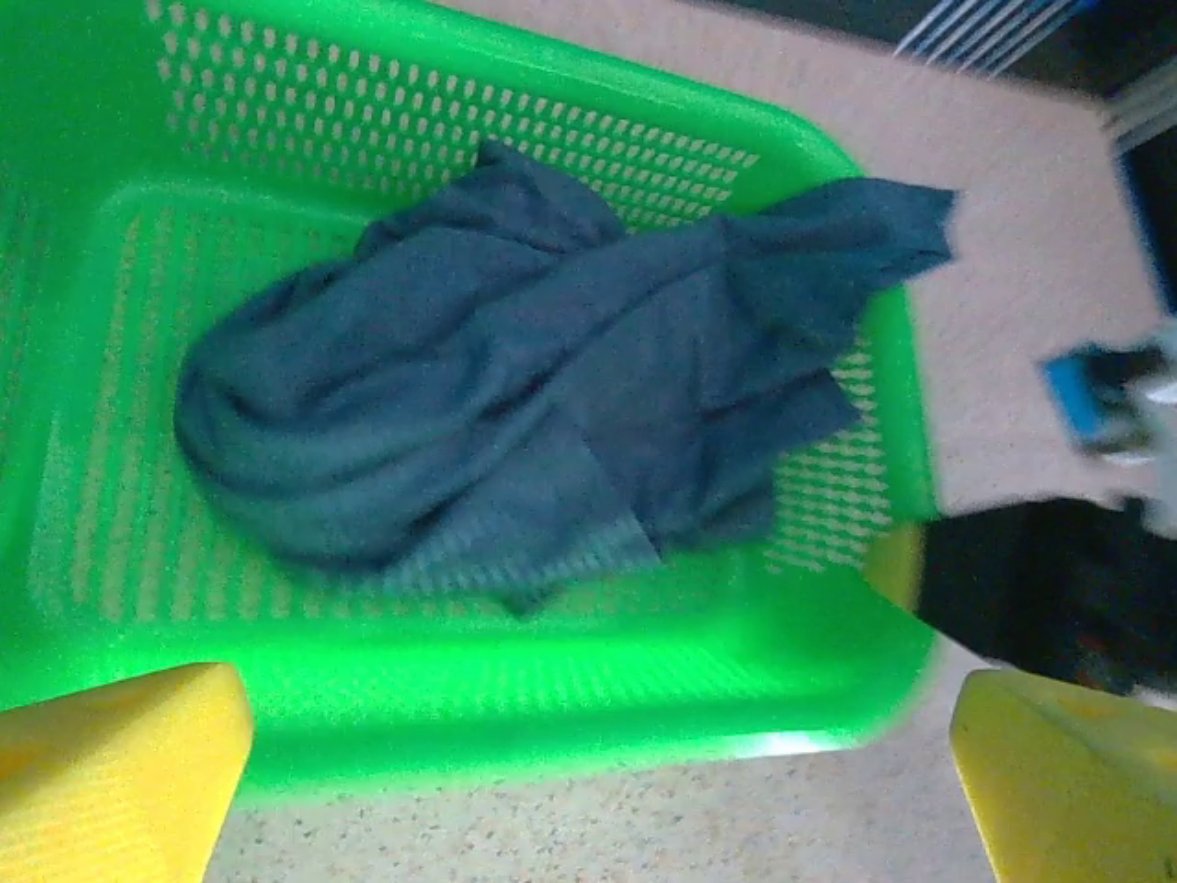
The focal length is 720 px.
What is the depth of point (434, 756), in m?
0.201
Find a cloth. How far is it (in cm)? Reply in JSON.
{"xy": [508, 400], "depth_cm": 28.4}
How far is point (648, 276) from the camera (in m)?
0.327
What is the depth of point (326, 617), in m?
0.284
